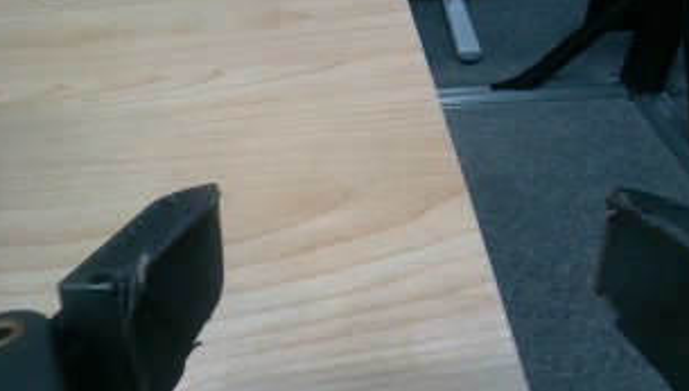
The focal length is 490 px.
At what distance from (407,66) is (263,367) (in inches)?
6.55

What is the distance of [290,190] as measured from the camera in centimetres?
18.6

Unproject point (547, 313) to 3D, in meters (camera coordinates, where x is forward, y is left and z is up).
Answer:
(0.832, -0.350, -0.202)

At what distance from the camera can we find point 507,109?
1.262m

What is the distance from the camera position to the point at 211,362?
0.452ft

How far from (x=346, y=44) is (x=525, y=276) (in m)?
0.739

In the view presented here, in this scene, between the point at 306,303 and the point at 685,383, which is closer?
the point at 685,383

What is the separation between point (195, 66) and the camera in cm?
26.4

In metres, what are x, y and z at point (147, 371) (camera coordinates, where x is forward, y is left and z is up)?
(0.071, 0.028, -0.025)

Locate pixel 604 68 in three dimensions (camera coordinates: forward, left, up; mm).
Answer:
(1358, -736, 358)

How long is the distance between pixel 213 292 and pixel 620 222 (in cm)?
7.7

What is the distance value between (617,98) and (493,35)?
45.7cm

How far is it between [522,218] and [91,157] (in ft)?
2.990

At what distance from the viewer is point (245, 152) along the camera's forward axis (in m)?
0.206

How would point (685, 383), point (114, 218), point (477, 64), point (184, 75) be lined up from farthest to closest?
point (477, 64) > point (184, 75) > point (114, 218) > point (685, 383)

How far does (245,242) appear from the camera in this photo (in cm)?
16.9

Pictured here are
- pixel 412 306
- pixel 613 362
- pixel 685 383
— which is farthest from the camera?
pixel 613 362

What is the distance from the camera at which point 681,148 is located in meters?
1.095

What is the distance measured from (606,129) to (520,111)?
20.8 centimetres

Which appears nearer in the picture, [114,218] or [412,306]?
[412,306]

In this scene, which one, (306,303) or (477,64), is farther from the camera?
(477,64)

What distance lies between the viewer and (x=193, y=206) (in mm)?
88

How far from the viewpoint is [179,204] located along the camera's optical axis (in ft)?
0.291
